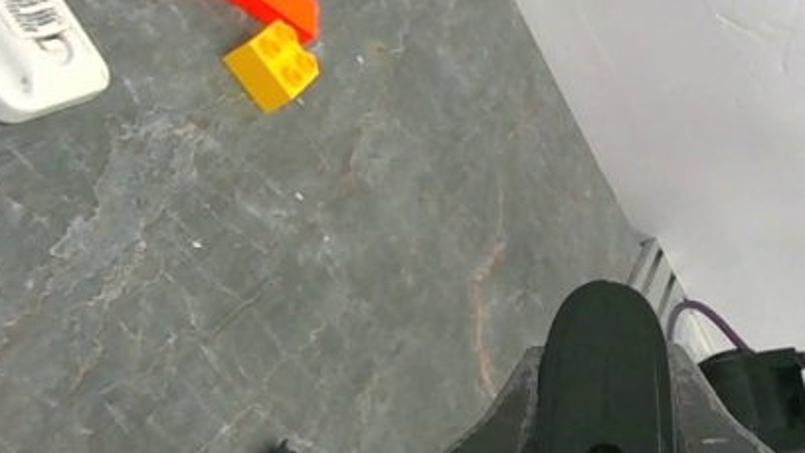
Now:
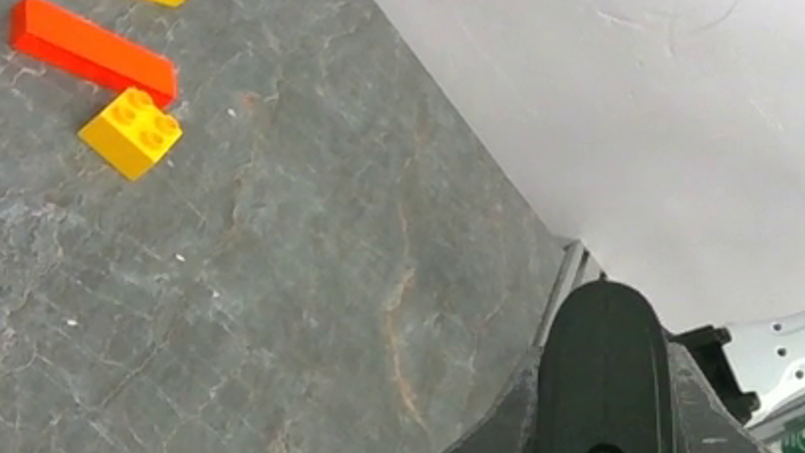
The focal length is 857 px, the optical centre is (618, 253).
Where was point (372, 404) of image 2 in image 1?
[453, 371]
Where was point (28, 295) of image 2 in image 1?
[162, 211]
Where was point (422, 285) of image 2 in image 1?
[510, 260]
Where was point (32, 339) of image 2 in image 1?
[161, 255]
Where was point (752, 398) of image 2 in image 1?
out of view
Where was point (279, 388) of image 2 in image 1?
[372, 341]
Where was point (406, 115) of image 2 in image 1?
[514, 88]
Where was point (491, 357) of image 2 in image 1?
hidden
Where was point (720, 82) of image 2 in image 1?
out of view
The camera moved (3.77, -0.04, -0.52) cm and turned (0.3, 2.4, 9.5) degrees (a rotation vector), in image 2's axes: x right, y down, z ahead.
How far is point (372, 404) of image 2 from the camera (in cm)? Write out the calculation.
Same point in image 1: (453, 371)
Lens distortion: small
Corrected for the turn = (453, 371) rotated by (-0.3, -2.4, -9.5) degrees = (438, 405)
Shift in x = 438 - 372 = 66 px
Pixels from centre = 438 - 618 = -180 px
Depth = (focal length · move right - pixels from centre · move ahead) / shift = (857 · 3.77 - (-180) · (-0.52)) / 66 = (3230.89 - 93.6) / 66 = 3137.29 / 66 = 47.5 cm
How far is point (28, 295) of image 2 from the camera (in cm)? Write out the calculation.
Same point in image 1: (162, 211)
Lens distortion: small
Corrected for the turn = (162, 211) rotated by (-0.3, -2.4, -9.5) degrees = (115, 295)
Shift in x = 115 - 28 = 87 px
Pixels from centre = 115 - 618 = -503 px
Depth = (focal length · move right - pixels from centre · move ahead) / shift = (857 · 3.77 - (-503) · (-0.52)) / 87 = (3230.89 - 261.56) / 87 = 2969.33 / 87 = 34.1 cm
